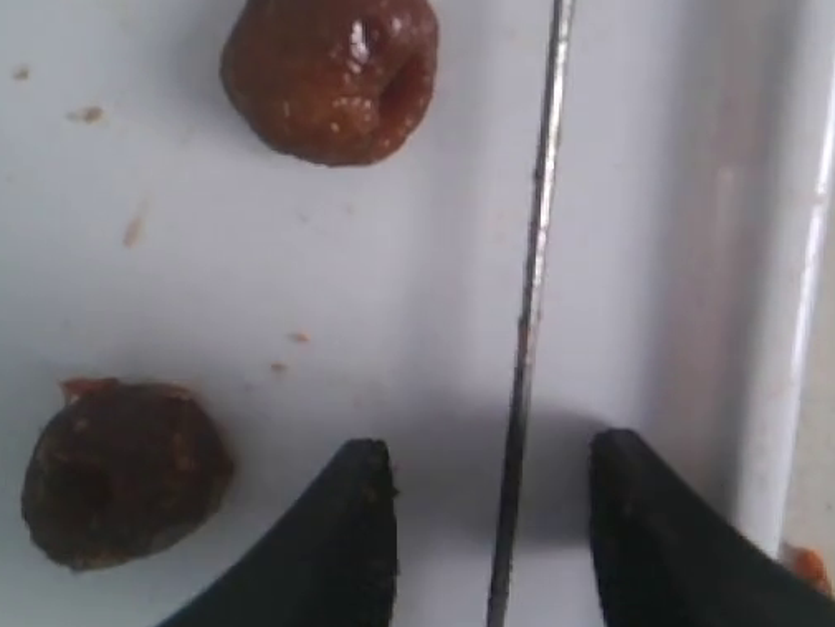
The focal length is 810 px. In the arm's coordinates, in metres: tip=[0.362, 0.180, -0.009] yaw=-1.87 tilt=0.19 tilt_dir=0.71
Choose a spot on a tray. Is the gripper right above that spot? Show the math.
Tray: at (139, 242)
Going straight down, the gripper lands at: (496, 469)
Error right in the image ≈ -0.058 m
Error up in the image ≈ 0.032 m
Image right, in the arm's axes = (cos(yaw), sin(yaw)) = (cos(-1.87), sin(-1.87)) = (-0.295, -0.956)
Image up, in the arm's axes = (-sin(yaw), cos(yaw)) = (0.956, -0.295)
Move = error right × image right + error up × image up = -0.058 × (-0.295, -0.956) + 0.032 × (0.956, -0.295) = (0.048, 0.046) m
Target = tip + move = (0.362, 0.180) + (0.048, 0.046) = (0.410, 0.226) m
Length of the move = √(0.048² + 0.046²) = 0.066 m
Lined up (within 0.02 m)? 0.066 ≥ 0.02, so no
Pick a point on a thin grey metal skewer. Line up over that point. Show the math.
Thin grey metal skewer: at (506, 525)
Going straight down, the gripper lands at: (496, 469)
Error right in the image ≈ 0.003 m
Error up in the image ≈ -0.009 m
Image right, in the arm's axes = (cos(yaw), sin(yaw)) = (cos(-1.87), sin(-1.87)) = (-0.295, -0.956)
Image up, in the arm's axes = (-sin(yaw), cos(yaw)) = (0.956, -0.295)
Move = error right × image right + error up × image up = 0.003 × (-0.295, -0.956) + (-0.009) × (0.956, -0.295) = (-0.009, 0.000) m
Target = tip + move = (0.362, 0.180) + (-0.009, 0.000) = (0.353, 0.180) m
Length of the move = √((-0.009)² + 0.000²) = 0.009 m
Lined up to begin with (within 0.02 m)? 0.009 < 0.02, so yes
